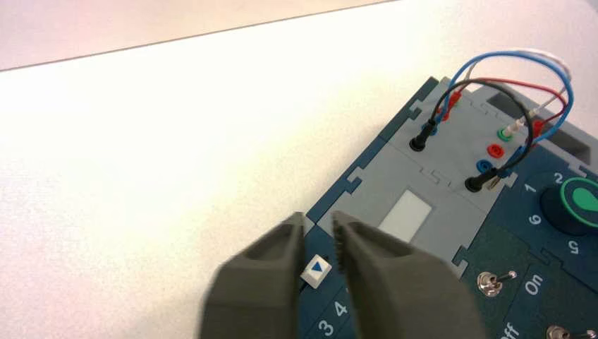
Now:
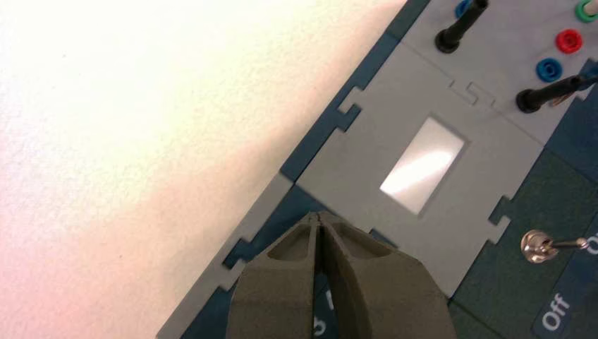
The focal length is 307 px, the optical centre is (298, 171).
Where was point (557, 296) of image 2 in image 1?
[508, 324]
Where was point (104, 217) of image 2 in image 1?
[157, 255]
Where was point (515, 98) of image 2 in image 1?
[464, 182]
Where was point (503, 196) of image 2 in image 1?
[461, 246]
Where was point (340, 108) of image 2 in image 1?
[348, 178]
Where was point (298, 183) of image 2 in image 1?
[318, 224]
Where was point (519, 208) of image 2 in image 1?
[473, 256]
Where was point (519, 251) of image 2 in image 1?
[476, 287]
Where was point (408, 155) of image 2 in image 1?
[393, 213]
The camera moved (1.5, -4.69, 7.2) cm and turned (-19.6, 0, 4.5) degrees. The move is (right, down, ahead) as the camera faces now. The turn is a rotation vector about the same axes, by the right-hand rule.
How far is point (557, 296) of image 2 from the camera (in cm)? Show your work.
Same point in image 1: (508, 324)
Lens distortion: small
Without the rotation = (508, 324) rotated by (19.6, 0, -4.5) degrees = (495, 193)
Shift in y = 193 − 296 = -103 px
Pixels from centre = 193 − 171 = 22 px
Depth = (focal length × move down − pixels from centre × move ahead) ÷ shift = (307 × (-4.69) − 22 × 7.2) ÷ (-103) = (-1439.83 − 158.4) ÷ (-103) = -1598.23 ÷ (-103) = 15.5 cm
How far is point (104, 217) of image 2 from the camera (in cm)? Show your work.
Same point in image 1: (157, 255)
Lens distortion: small
Without the rotation = (157, 255) rotated by (19.6, 0, -4.5) degrees = (165, 158)
Shift in x = 165 − 104 = 61 px
Pixels from centre = 165 − 298 = -133 px
Depth = (focal length × move right − pixels from centre × move ahead) ÷ shift = (307 × 1.5 − (-133) × 7.2) ÷ 61 = (460.5 − (-957.6)) ÷ 61 = 1418.1 ÷ 61 = 23.2 cm
